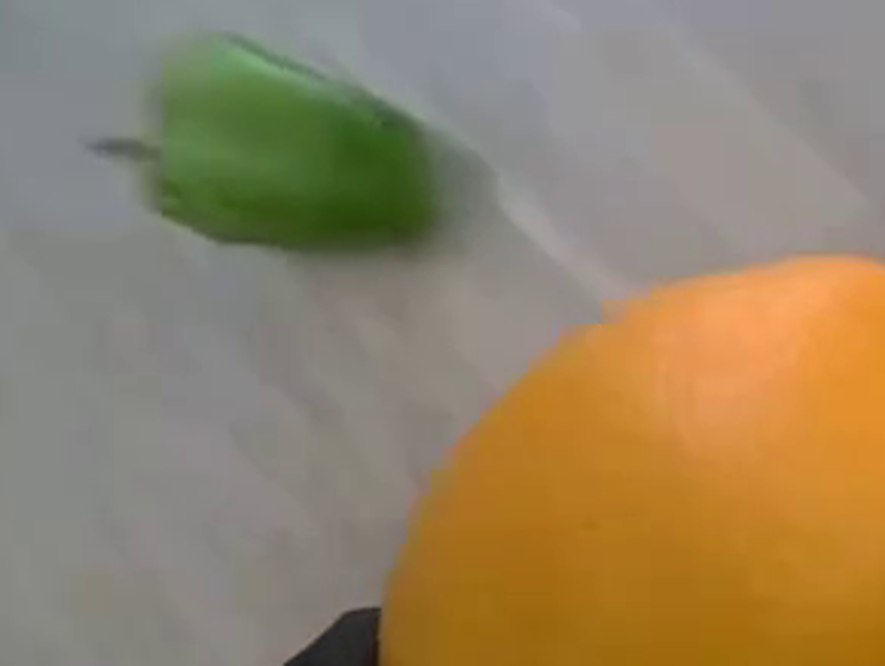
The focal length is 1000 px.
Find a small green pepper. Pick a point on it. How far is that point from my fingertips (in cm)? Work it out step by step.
Where the fingertips would meet: at (667, 653), depth ~ 10.9 cm
Small green pepper: at (285, 163), depth ~ 12.3 cm
Ahead = object depth - fingertip depth = 12.3 - 10.9 = 1.4 cm
Right of the fingertips ~ -4.6 cm
Down from the fingertips ~ -5.8 cm
Total distance = sqrt(ahead**2 + right**2 + down**2) = sqrt(1.4**2 + (-4.6)**2 + (-5.8)**2) = 7.5 cm
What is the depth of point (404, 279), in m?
0.15
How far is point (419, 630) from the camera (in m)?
0.09
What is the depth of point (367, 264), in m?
0.15
